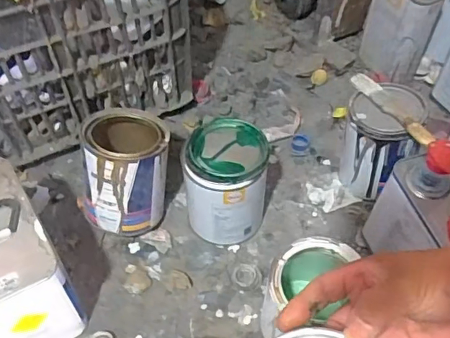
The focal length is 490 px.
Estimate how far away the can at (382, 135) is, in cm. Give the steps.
Endpoints: (391, 83), (373, 201)
Real size ≈ 16.7 cm
Size in pixels = √((391 - 373)² + (201 - 83)²) = 119 px
Distance = focal length × real size / size in pixels = 490 × 16.7 / 119 = 68.8 cm
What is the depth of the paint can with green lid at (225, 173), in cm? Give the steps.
Endpoints: (225, 116), (225, 246)
Real size ≈ 16.9 cm
Size in pixels = 246 - 116 = 130 px
Distance = focal length × real size / size in pixels = 490 × 16.9 / 130 = 63.7 cm
